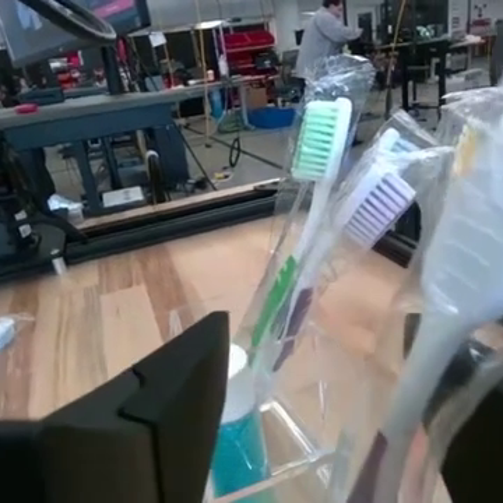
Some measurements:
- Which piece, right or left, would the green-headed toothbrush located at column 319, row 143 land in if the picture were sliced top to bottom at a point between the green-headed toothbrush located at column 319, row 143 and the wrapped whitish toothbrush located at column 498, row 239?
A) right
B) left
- B
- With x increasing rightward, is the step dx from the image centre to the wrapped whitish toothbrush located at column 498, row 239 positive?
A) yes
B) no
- A
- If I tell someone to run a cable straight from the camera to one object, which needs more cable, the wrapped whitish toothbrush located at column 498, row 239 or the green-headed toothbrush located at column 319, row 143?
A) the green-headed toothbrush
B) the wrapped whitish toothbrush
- A
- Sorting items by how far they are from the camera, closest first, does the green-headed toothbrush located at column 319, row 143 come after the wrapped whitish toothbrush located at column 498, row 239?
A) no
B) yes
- B
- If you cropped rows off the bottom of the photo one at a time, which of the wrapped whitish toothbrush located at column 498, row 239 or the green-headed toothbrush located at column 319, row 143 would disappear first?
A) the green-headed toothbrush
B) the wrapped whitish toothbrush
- B
